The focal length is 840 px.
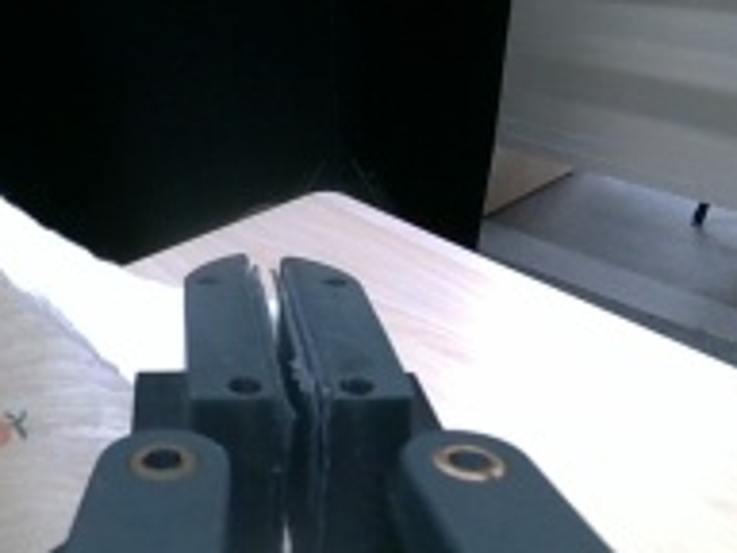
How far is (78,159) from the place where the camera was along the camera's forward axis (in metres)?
1.254

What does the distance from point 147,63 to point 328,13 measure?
1.060ft

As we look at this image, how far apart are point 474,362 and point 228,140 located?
37.42 inches

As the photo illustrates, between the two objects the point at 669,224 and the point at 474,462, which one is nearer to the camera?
the point at 474,462

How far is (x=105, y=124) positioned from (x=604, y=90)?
102.4 cm

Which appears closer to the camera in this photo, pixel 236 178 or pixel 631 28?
pixel 236 178

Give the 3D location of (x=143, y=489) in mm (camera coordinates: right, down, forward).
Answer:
(-18, 17, 64)

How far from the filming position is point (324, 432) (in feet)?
0.264

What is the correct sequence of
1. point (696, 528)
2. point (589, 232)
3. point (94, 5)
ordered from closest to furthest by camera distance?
1. point (696, 528)
2. point (94, 5)
3. point (589, 232)

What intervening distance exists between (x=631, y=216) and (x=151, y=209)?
1.286m

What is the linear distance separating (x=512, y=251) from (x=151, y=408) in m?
2.027

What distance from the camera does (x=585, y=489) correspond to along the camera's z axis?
1.533 ft

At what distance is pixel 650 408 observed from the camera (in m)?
0.526

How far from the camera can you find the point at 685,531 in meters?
0.443

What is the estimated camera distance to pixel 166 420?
0.270 ft

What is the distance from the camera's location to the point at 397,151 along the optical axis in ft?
5.210

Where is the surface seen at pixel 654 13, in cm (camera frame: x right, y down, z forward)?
(50.8, -48.1, 166.1)

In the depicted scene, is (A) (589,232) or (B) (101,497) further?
(A) (589,232)

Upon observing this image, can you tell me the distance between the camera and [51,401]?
0.183 m

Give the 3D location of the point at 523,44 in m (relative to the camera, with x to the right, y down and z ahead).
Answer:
(0.319, -0.495, 1.882)

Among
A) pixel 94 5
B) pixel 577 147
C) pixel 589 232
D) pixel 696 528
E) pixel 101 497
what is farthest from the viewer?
pixel 589 232

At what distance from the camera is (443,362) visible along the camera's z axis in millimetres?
568

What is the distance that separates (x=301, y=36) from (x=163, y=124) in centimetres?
29.5
